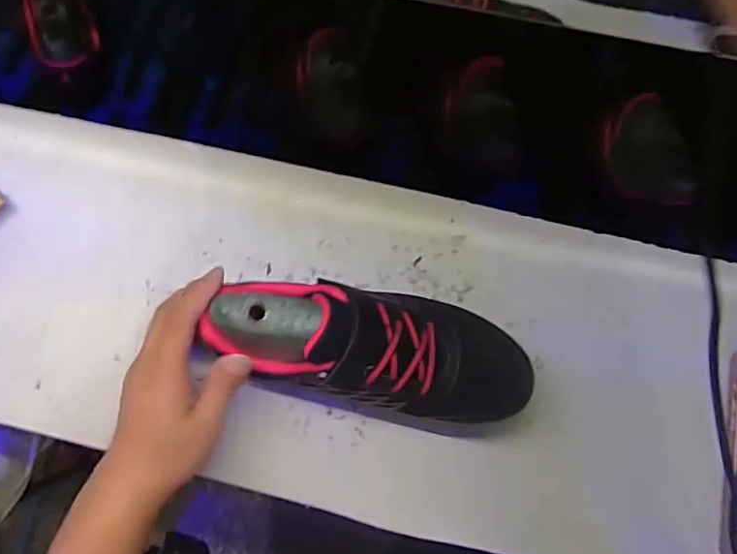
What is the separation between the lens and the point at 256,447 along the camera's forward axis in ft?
1.432

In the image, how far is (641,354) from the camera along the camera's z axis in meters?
0.497

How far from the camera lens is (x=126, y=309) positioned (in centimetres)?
45.4

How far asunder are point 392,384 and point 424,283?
0.415 ft

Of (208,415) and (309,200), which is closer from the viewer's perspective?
(208,415)

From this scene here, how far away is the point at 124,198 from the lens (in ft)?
1.557

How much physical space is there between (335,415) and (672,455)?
0.910 feet

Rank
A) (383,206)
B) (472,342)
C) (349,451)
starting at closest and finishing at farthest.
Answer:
(472,342)
(349,451)
(383,206)

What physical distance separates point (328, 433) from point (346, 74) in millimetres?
312

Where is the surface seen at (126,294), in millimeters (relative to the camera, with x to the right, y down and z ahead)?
(-205, 14, 455)

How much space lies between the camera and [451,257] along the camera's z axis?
19.29 inches

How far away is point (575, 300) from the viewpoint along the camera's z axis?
19.74 inches

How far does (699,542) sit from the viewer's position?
46.7 cm

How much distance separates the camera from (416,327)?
15.46 inches

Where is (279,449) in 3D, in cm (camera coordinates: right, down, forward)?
(-7.1, 13.2, 44.0)

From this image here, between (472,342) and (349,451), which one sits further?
(349,451)

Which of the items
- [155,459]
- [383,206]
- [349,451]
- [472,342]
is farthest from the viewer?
[383,206]

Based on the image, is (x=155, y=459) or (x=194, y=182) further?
(x=194, y=182)

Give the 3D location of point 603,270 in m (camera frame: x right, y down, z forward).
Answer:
(0.203, -0.008, 0.502)

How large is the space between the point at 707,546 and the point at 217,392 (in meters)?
0.391

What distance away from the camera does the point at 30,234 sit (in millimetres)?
455

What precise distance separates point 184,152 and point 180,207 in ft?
0.189
